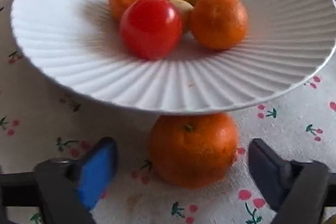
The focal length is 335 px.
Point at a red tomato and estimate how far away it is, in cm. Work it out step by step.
Pixel: (150, 27)
Edge pixels: (127, 51), (173, 5)
Apparent span = √((173 − 127)² + (51 − 5)²) = 65 px
True span ≈ 3.8 cm
Depth = focal length × true span / apparent span = 335 × 3.8 / 65 = 19.6 cm
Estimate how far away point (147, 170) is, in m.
0.16
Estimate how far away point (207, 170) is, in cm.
14.1
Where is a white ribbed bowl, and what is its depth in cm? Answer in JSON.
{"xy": [81, 73], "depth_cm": 16.3}
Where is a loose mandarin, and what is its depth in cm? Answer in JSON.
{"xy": [192, 149], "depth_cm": 14.1}
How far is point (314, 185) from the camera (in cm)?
8.1
